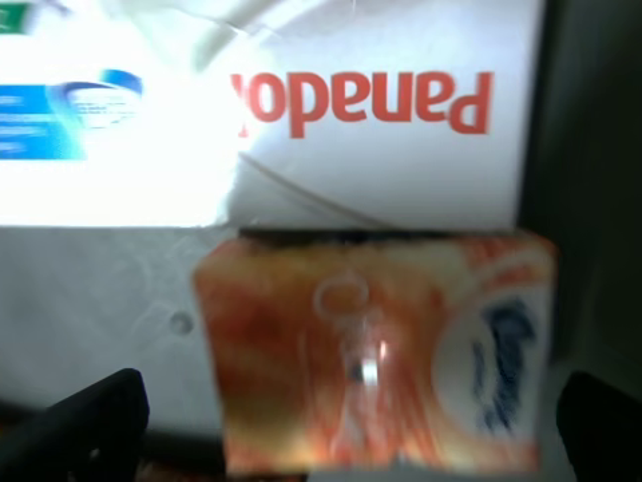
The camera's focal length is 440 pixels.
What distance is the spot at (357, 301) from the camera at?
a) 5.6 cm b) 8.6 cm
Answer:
b
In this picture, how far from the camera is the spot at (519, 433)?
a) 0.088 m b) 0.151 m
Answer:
a
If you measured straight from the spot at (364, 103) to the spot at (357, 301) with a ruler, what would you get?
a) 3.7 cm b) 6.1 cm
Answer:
a
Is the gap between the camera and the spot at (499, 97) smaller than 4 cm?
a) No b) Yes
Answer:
a
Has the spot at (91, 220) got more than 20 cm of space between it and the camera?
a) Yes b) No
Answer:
b
